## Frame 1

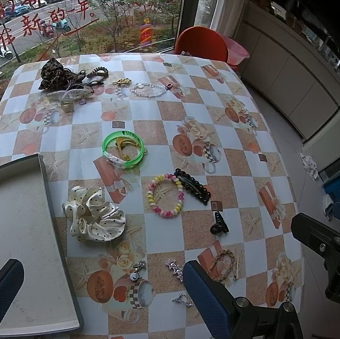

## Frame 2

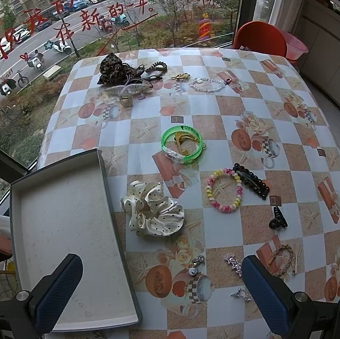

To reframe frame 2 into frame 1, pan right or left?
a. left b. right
b. right
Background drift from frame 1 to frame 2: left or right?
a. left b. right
b. right
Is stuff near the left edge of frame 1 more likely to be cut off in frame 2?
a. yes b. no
b. no
